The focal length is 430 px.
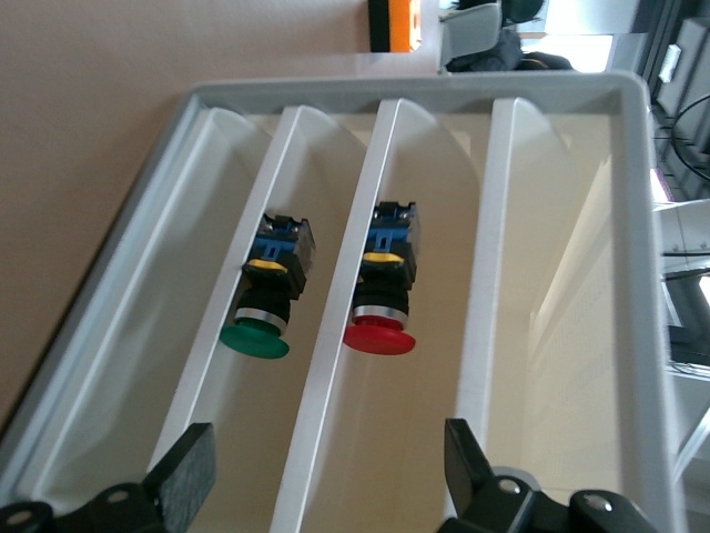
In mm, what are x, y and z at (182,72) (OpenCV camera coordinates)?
(-123, -139, 299)

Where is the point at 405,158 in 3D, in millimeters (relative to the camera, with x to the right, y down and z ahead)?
(30, -71, 272)

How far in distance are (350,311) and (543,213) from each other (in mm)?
179

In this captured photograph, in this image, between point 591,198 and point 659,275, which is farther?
point 591,198

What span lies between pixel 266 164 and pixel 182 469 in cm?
18.5

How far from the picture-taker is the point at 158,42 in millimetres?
275

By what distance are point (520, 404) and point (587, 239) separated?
233 mm

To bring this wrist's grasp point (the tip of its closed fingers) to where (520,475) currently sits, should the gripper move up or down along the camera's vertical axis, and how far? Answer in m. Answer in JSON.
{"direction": "down", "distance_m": 0.096}

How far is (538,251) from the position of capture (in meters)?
0.357

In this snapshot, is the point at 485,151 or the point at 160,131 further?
the point at 160,131

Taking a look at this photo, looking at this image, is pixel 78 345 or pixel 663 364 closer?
pixel 663 364

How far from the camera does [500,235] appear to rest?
20.5 centimetres

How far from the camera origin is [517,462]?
42.2cm

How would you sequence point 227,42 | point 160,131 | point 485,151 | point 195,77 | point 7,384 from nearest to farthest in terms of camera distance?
point 7,384, point 485,151, point 160,131, point 195,77, point 227,42

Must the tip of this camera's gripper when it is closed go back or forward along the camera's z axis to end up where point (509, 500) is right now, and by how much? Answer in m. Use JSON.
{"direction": "back", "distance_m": 0.063}

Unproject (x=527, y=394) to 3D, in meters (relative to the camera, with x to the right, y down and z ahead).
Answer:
(0.176, 0.129, 0.447)

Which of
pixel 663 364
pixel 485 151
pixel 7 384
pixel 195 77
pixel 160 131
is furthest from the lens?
pixel 195 77

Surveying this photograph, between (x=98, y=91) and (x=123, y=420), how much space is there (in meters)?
0.188

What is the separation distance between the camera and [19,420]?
0.219 metres

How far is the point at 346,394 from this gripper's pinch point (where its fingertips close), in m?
0.058

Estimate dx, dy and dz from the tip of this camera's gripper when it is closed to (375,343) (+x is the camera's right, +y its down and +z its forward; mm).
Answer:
(19, -26, 52)

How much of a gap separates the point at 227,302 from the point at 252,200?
0.065m

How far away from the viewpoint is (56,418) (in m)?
0.220

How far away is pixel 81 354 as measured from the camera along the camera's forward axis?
0.232 metres

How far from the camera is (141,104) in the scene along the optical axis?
0.269 metres

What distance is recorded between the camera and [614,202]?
214 mm

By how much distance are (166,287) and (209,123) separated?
0.381 feet
